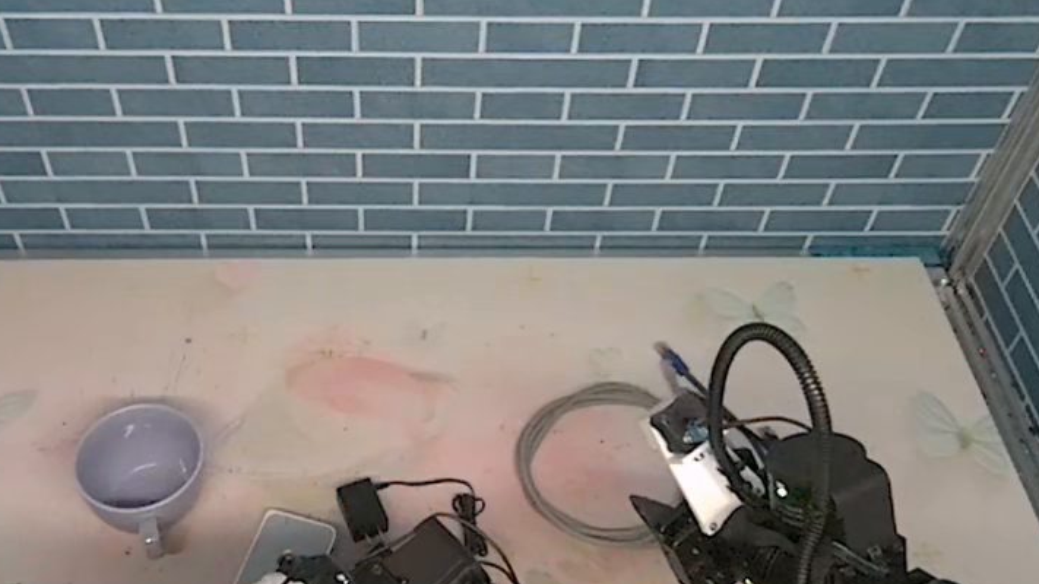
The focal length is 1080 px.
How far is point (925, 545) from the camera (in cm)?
100.9
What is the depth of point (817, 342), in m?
1.177
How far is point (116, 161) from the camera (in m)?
1.177
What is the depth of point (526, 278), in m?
1.230
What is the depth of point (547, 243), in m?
1.277
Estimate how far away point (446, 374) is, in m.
1.140
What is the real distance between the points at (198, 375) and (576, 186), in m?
0.465
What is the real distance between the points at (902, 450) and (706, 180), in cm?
35.3
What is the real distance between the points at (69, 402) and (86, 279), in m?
0.190
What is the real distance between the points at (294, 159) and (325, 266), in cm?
13.1
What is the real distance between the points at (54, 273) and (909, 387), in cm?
94.5
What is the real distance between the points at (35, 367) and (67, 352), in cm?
3.7
